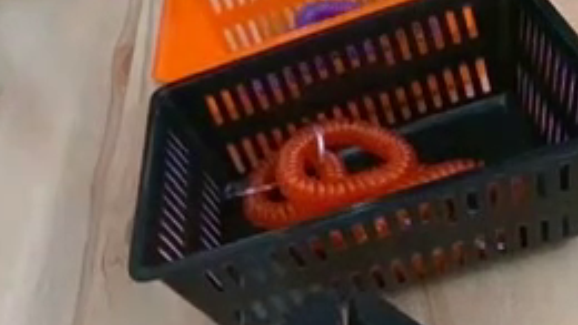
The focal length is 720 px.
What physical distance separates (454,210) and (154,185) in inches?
4.14

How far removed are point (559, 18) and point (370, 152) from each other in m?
0.081

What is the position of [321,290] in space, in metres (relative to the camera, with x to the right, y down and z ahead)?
(0.010, 0.042, 0.235)

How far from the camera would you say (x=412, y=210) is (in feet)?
0.695

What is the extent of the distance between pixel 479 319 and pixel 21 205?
0.813ft

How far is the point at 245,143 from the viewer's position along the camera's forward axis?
12.23 inches

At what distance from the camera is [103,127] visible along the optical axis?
40.8 centimetres

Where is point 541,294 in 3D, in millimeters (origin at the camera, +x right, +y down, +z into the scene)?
(79, 42, 226)

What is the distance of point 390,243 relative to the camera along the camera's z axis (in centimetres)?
22.2

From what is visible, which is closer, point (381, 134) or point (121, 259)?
point (381, 134)

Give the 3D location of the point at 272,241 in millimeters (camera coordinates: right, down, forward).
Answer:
(-5, 23, 212)

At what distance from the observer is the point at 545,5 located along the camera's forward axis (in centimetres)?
25.4

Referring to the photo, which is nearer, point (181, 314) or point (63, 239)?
point (181, 314)

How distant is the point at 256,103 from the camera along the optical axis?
0.991ft

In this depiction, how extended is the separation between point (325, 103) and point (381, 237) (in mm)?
98

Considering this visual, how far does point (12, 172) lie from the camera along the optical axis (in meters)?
0.404

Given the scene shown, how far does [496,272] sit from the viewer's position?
0.783 ft

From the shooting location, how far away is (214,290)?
0.226m

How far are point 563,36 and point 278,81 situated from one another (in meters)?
0.111

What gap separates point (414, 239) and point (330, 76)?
0.321ft
